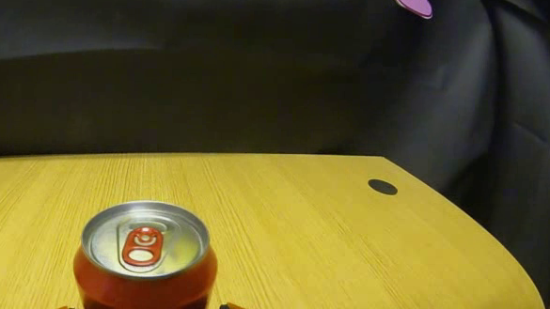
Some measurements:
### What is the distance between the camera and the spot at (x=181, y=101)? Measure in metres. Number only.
0.392

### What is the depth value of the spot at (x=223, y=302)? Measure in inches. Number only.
7.4

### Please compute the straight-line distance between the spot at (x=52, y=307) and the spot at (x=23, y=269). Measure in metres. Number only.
0.053

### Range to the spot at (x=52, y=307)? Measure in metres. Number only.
0.135

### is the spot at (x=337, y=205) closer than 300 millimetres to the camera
No.

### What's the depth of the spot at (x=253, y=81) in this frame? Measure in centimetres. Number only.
41.6

